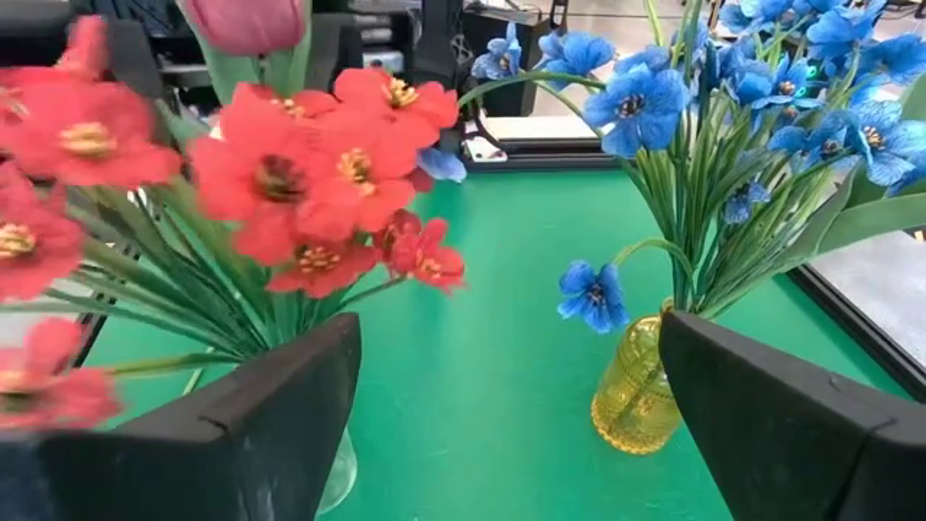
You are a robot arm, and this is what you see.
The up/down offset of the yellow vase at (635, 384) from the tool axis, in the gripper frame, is 13.6 cm down.
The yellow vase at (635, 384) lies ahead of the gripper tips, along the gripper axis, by 17.3 cm.
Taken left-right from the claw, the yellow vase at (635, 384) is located 10.8 cm right.
